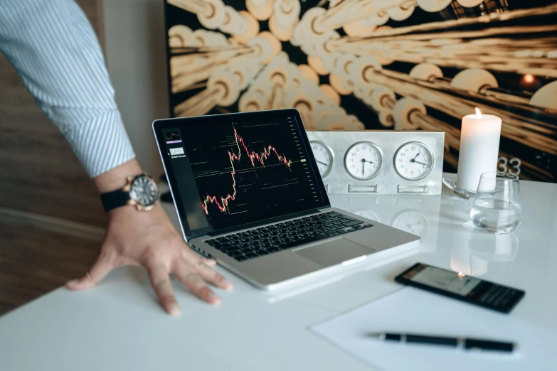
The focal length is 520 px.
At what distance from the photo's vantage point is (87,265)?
2234mm

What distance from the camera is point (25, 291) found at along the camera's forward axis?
2.14 m

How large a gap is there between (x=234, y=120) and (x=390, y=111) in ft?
1.96

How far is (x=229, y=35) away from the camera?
1595 mm

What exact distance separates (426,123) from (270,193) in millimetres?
631

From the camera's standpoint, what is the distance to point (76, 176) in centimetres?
214

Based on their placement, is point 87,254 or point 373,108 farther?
point 87,254

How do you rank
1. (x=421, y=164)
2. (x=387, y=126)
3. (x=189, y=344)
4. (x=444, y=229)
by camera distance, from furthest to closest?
1. (x=387, y=126)
2. (x=421, y=164)
3. (x=444, y=229)
4. (x=189, y=344)

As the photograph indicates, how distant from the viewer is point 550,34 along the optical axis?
128cm

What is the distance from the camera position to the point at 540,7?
4.17 feet

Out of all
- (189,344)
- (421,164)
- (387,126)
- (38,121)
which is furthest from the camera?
(38,121)

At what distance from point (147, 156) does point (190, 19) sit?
0.55 meters

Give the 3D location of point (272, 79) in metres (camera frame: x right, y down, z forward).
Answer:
(-0.02, -0.33, 1.60)

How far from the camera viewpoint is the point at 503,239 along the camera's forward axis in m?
0.97

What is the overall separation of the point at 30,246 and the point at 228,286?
1925mm

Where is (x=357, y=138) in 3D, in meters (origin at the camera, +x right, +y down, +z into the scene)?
(0.19, -0.11, 1.24)

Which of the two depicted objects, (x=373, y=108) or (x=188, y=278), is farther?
(x=373, y=108)

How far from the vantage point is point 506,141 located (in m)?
1.39

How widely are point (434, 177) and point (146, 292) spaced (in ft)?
2.51

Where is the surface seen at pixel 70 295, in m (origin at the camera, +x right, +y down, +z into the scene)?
(-0.30, 0.16, 0.74)

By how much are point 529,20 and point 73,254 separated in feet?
6.32

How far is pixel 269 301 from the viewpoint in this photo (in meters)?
0.72

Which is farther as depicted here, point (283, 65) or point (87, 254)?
point (87, 254)
